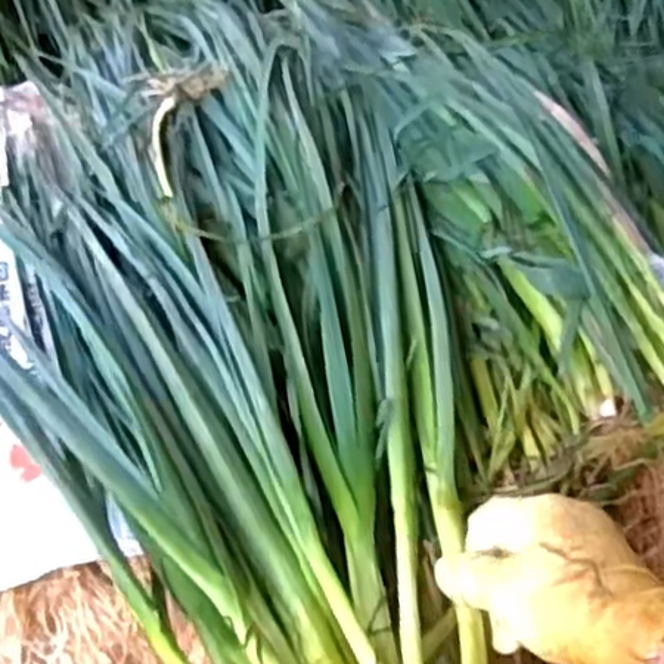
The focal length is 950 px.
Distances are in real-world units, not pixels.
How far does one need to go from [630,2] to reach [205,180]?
0.841 meters

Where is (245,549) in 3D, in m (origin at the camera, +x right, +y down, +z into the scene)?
(-0.045, 0.114, 0.509)

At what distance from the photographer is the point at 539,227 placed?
690 mm

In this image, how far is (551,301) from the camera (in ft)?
2.150

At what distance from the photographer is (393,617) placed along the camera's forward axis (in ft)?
1.529

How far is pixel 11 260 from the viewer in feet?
2.397

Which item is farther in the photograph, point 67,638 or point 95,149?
point 95,149

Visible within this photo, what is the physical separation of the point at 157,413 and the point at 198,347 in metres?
0.057

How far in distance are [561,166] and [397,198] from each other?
0.416ft

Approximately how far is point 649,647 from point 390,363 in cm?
25.5

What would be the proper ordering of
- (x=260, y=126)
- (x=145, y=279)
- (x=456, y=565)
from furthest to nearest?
1. (x=260, y=126)
2. (x=145, y=279)
3. (x=456, y=565)

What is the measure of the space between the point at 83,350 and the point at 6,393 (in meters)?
0.061

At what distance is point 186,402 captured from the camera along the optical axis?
582 millimetres

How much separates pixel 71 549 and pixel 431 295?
27.2 cm

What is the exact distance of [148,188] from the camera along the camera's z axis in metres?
0.757

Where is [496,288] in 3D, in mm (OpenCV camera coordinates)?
(119, -32, 681)

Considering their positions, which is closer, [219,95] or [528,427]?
[528,427]

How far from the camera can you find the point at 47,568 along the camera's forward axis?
571 mm

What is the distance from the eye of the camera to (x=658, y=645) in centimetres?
36.1

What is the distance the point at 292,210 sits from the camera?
716mm

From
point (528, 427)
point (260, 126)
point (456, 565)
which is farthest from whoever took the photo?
point (260, 126)

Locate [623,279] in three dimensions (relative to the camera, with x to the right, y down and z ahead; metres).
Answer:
(0.207, -0.037, 0.665)
